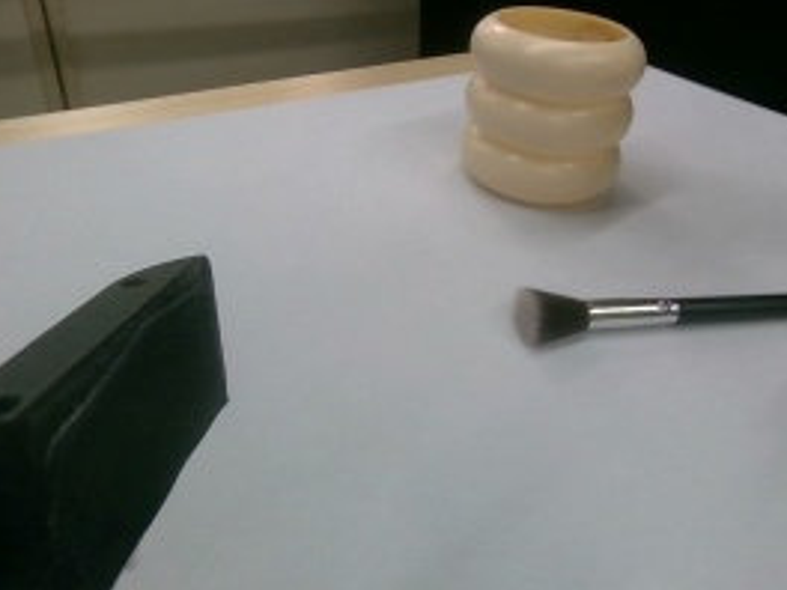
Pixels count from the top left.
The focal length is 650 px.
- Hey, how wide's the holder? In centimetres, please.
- ~9 cm.
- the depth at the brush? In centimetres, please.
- ~29 cm.
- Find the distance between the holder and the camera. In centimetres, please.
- ~35 cm.
